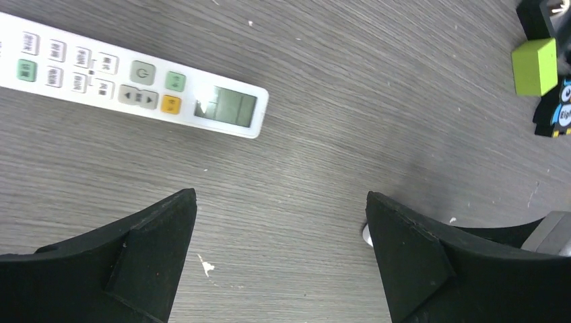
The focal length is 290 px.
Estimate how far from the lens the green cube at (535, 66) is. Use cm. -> 28.6 cm
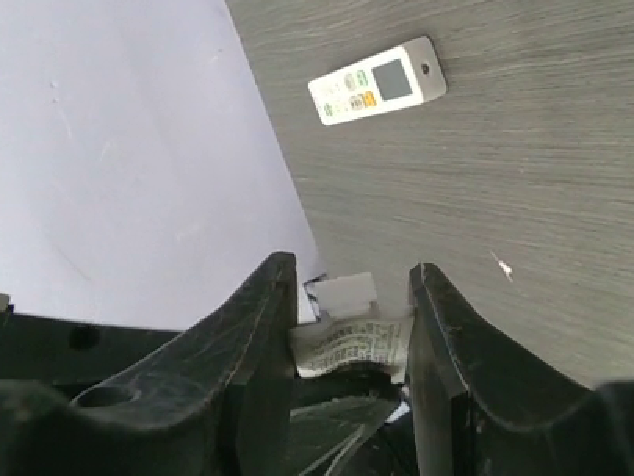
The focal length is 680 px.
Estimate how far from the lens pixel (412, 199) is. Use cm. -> 47.8 cm
